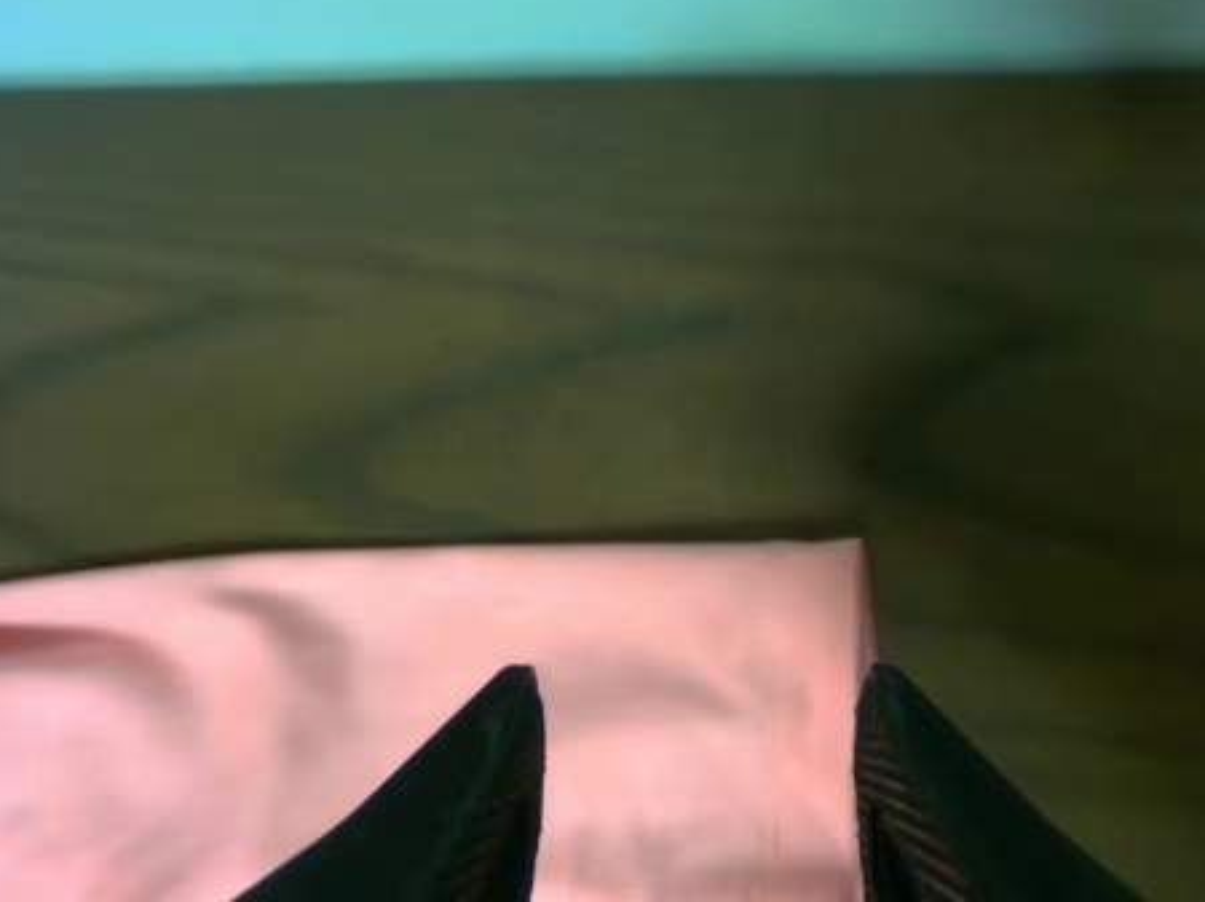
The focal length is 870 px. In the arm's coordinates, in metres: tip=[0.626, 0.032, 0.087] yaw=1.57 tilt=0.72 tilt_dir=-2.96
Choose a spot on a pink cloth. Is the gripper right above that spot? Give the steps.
Pink cloth: at (132, 724)
Spot straight below the gripper: (763, 702)
Error right in the picture ≈ -0.144 m
Error up in the picture ≈ -0.007 m
Picture right, in the arm's axes = (cos(yaw), sin(yaw)) = (cos(1.57), sin(1.57)) = (0.001, 1.000)
Picture up, in the arm's axes = (-sin(yaw), cos(yaw)) = (-1.000, 0.001)
Move = error right × picture right + error up × picture up = -0.144 × (0.001, 1.000) + (-0.007) × (-1.000, 0.001) = (0.007, -0.144) m
Target = tip + move = (0.626, 0.032) + (0.007, -0.144) = (0.633, -0.112) m
Length of the move = √(0.007² + (-0.144)²) = 0.144 m
Lined up (within 0.02 m)? 0.144 ≥ 0.02, so no
